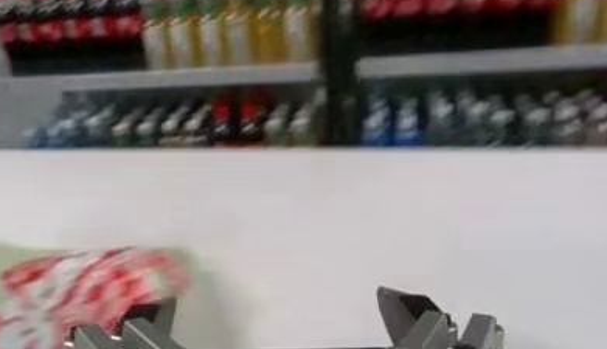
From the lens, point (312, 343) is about thirty-one centimetres away.
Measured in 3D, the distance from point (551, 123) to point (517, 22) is twenty-five centimetres.
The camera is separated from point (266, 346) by thirty-one centimetres.
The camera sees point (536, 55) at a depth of one hundred eighteen centimetres.
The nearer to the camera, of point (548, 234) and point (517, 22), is point (548, 234).
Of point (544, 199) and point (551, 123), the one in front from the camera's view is point (544, 199).
